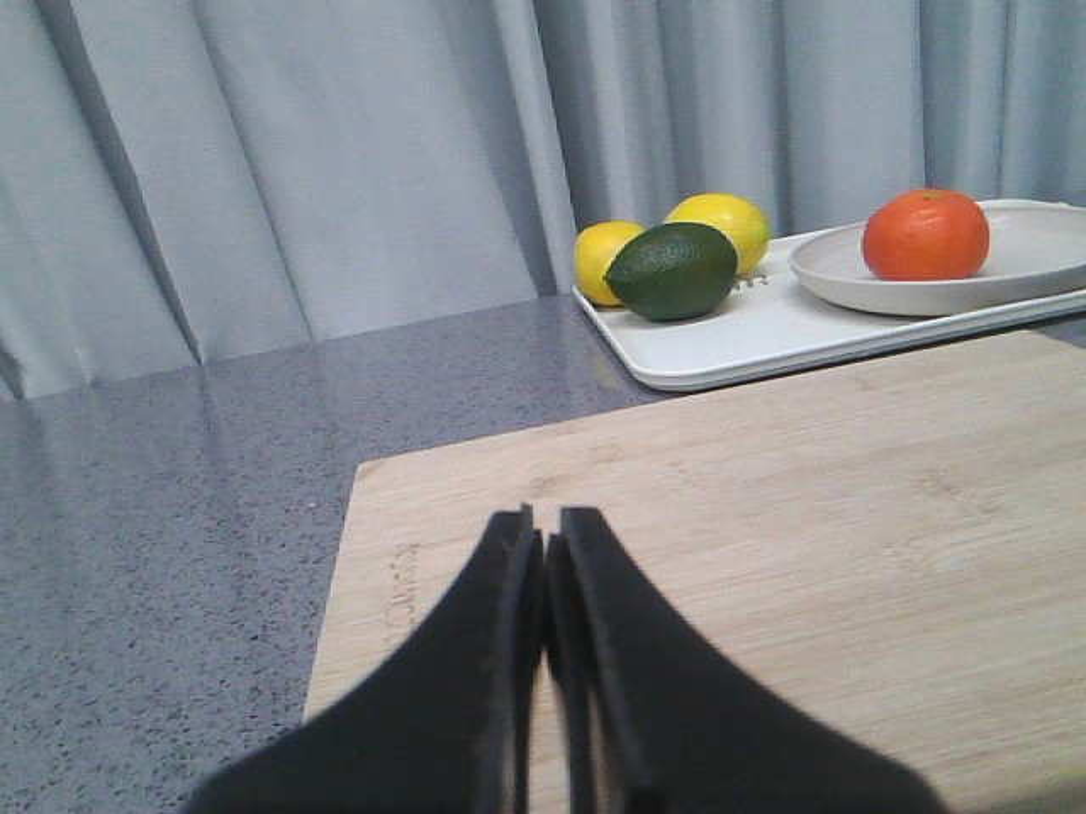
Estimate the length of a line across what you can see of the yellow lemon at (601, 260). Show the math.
Actual size ≈ 5.9 cm
Edges: (590, 298), (614, 221)
Size in the image = √((614 - 590)² + (298 - 221)²) = 81 px
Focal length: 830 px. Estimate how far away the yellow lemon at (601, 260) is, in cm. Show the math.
Depth = focal length · actual size / size in the image = 830 · 5.9 / 81 = 60.5 cm
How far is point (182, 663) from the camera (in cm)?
28.7
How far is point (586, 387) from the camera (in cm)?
47.5
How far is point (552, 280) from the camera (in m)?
0.713
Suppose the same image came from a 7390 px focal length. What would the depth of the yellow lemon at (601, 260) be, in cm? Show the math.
Depth = focal length · actual size / size in the image = 7390 · 5.9 / 81 = 538.3 cm
